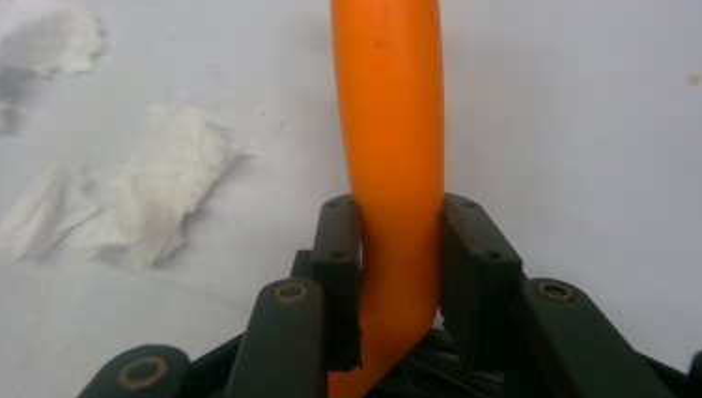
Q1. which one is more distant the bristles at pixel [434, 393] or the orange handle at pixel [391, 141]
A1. My answer is the bristles.

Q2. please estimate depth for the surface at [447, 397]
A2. 11 cm from the camera.

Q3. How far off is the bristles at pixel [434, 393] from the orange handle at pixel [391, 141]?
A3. About 7 cm, straight-line.

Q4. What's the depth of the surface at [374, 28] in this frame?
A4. Its depth is about 8 cm.

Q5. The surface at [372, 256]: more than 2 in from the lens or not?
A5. yes

